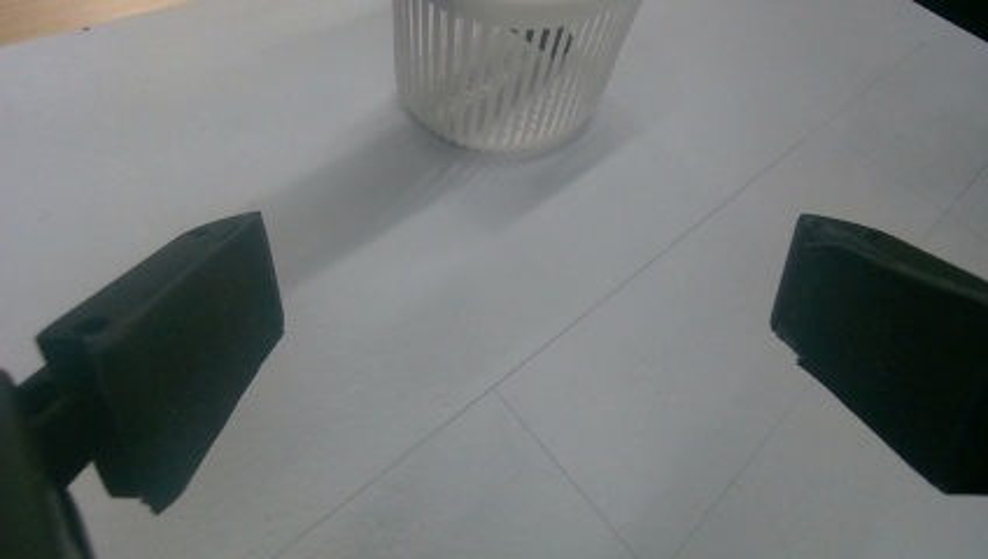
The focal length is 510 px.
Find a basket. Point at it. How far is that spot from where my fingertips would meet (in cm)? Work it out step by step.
Where the fingertips would meet: at (516, 257), depth ≈ 10.8 cm
Basket: at (513, 71), depth ≈ 22.5 cm
Ahead = object depth - fingertip depth = 22.5 - 10.8 = 11.7 cm
Right of the fingertips ≈ 0.4 cm
Down from the fingertips ≈ -8.8 cm
Total distance = √(ahead² + right² + down²) = √(11.7² + 0.4² + (-8.8)²) = 14.6 cm
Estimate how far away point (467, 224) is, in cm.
25.4
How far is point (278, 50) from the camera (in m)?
0.297
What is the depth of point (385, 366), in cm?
20.9
